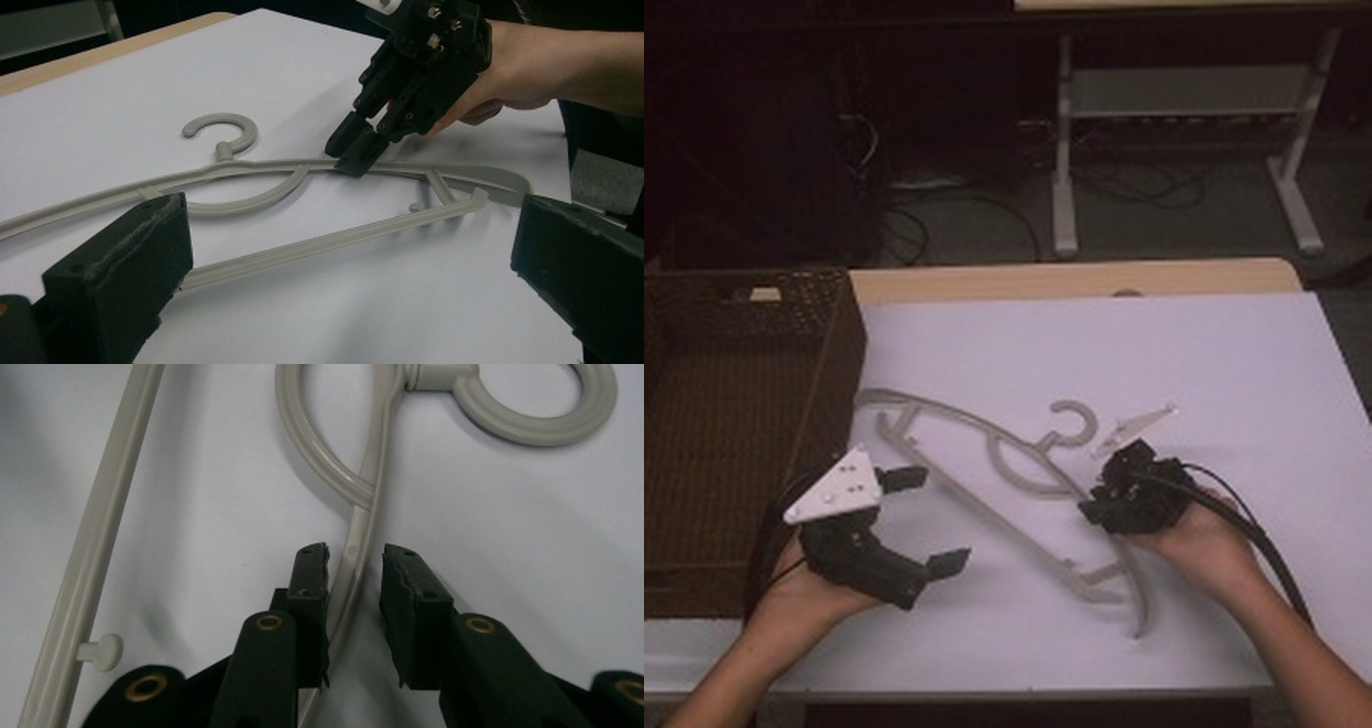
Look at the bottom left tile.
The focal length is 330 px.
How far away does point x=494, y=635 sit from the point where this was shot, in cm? 6.1 cm.
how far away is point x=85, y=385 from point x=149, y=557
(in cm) They're about 10.2 cm apart.
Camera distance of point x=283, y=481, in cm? I'd estimate 13.4 cm.
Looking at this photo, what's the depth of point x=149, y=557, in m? About 0.127 m from the camera.
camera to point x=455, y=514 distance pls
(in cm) Around 12.5 cm.
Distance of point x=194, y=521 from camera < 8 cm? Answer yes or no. no
